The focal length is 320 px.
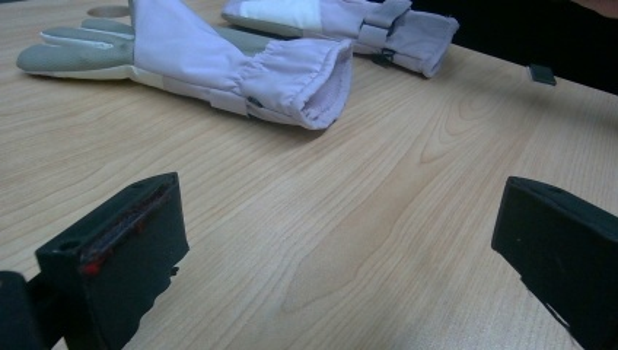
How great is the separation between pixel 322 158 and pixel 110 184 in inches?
4.68

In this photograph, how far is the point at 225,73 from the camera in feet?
0.676

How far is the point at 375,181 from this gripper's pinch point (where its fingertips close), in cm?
7.9

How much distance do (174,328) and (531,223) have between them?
0.119 m

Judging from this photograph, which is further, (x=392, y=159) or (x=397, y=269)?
(x=392, y=159)

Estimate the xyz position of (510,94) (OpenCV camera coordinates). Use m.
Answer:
(0.186, -0.074, 0.287)

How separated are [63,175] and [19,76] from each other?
0.137 meters

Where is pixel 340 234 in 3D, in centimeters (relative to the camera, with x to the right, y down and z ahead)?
(1.6, 2.9, 15.4)

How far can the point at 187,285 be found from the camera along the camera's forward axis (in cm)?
12.8

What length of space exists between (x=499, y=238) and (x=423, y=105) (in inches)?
7.55

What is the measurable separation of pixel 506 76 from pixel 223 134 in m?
0.285

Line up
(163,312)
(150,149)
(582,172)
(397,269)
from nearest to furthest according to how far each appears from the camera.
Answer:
(163,312) < (397,269) < (150,149) < (582,172)

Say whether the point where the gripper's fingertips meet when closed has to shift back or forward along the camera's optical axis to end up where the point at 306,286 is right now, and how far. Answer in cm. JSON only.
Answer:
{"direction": "forward", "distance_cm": 1.9}

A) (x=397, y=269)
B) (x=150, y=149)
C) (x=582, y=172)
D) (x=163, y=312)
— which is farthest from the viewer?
(x=582, y=172)

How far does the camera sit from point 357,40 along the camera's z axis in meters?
0.306

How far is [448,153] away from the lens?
8.38 inches

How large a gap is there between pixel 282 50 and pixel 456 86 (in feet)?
0.572

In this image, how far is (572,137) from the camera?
0.790ft

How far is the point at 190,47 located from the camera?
0.214m

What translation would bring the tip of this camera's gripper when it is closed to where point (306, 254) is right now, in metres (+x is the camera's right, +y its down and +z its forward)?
(-0.011, 0.030, 0.031)

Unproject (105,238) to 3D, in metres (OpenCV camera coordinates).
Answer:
(-0.039, 0.012, 0.061)

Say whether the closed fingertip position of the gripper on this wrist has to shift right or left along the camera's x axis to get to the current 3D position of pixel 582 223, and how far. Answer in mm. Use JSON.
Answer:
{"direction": "right", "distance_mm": 46}

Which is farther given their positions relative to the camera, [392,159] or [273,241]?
[392,159]

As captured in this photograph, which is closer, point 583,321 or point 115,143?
point 583,321

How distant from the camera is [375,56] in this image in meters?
0.321

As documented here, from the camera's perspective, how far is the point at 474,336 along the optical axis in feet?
0.401

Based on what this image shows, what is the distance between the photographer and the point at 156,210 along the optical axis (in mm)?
75
